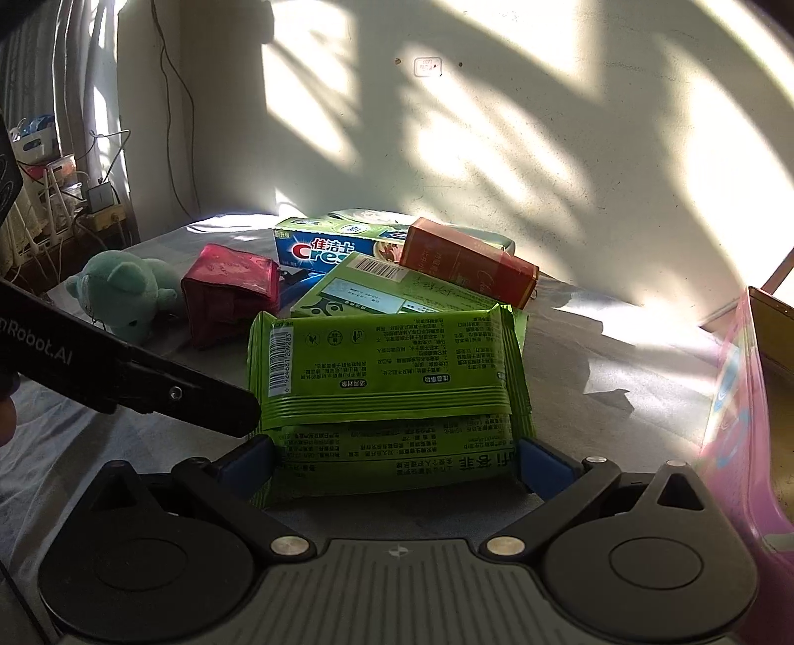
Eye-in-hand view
### Sorting the teal plush toy and the red cigarette pack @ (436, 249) by pixel x in descending order, which comes first, the teal plush toy or the red cigarette pack?
the red cigarette pack

### Using pixel coordinates with the origin at the top-left corner, does the red cigarette pack have a larger x value than the teal plush toy?
yes

